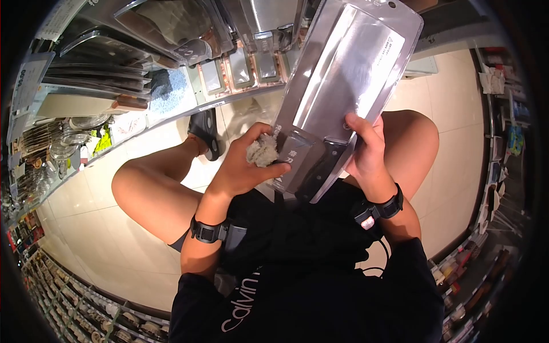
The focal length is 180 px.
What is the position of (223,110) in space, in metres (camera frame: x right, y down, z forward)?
(-0.183, -0.255, 0.697)

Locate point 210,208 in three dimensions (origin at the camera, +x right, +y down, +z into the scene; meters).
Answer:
(-0.083, 0.056, 0.249)

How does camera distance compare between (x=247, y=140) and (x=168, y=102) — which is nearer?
(x=247, y=140)

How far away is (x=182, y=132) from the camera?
2.377ft

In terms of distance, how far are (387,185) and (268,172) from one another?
0.618 feet

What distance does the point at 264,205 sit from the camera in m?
0.412

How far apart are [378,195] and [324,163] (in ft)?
0.360

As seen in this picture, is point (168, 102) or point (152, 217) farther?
point (168, 102)

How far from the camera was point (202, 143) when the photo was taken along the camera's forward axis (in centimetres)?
63.9

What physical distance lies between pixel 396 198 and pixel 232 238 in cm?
28.4

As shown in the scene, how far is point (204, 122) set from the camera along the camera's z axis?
62.6cm

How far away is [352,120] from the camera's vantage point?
0.612ft

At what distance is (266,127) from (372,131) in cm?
14.9

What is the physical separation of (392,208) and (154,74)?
78.1 centimetres

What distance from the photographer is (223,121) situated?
0.709 m

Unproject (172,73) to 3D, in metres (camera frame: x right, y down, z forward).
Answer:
(-0.330, -0.340, 0.481)

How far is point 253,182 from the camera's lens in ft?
0.793

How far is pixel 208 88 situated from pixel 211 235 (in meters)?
0.437

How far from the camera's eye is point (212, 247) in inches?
10.89

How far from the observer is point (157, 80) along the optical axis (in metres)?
0.484
